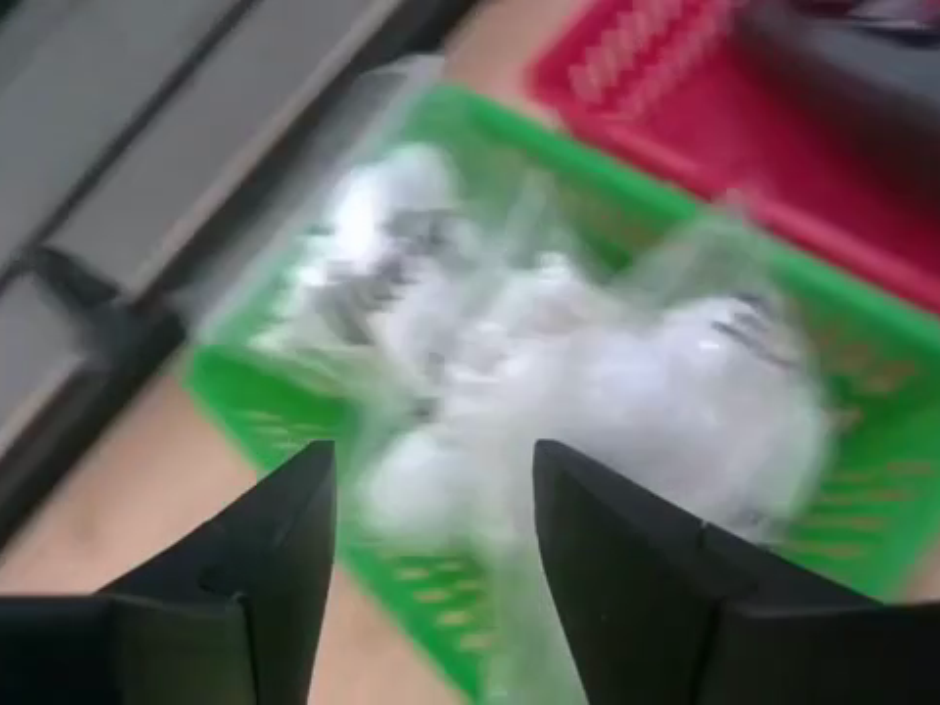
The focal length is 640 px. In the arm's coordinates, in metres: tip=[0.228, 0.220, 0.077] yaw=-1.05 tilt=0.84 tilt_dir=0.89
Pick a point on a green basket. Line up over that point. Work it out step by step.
Green basket: pixel (915, 375)
Spot straight below the gripper: (489, 503)
Gap right in the image ~ 0.085 m
Gap up in the image ~ 0.019 m
Image right, in the arm's axes = (cos(yaw), sin(yaw)) = (cos(-1.05), sin(-1.05)) = (0.498, -0.867)
Image up, in the arm's axes = (-sin(yaw), cos(yaw)) = (0.867, 0.498)
Move = gap right * image right + gap up * image up = 0.085 * (0.498, -0.867) + 0.019 * (0.867, 0.498) = (0.059, -0.064) m
Target = tip + move = (0.228, 0.220) + (0.059, -0.064) = (0.287, 0.156) m
Length of the move = sqrt(0.059**2 + (-0.064)**2) = 0.087 m
Lined up already (within 0.02 m)? 0.087 >= 0.02, so no
